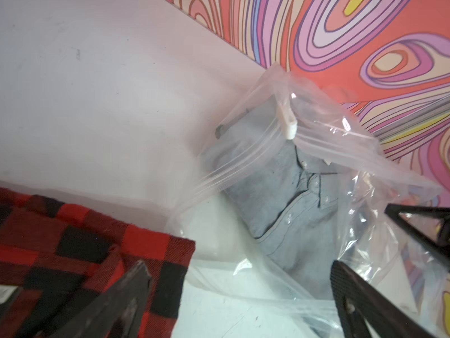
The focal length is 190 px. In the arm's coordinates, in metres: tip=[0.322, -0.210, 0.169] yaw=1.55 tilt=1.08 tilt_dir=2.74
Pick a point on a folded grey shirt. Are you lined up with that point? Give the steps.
Folded grey shirt: at (294, 222)
Spot straight below the gripper: (173, 273)
Gap right in the picture ≈ 0.145 m
Gap up in the picture ≈ 0.056 m
Picture right, in the arm's axes = (cos(yaw), sin(yaw)) = (cos(1.55), sin(1.55)) = (0.021, 1.000)
Picture up, in the arm's axes = (-sin(yaw), cos(yaw)) = (-1.000, 0.021)
Move = gap right × picture right + gap up × picture up = 0.145 × (0.021, 1.000) + 0.056 × (-1.000, 0.021) = (-0.053, 0.146) m
New position = tip + move = (0.322, -0.210) + (-0.053, 0.146) = (0.269, -0.064) m
Distance to move = √((-0.053)² + 0.146²) = 0.155 m
Lined up (within 0.02 m)? 0.155 ≥ 0.02, so no
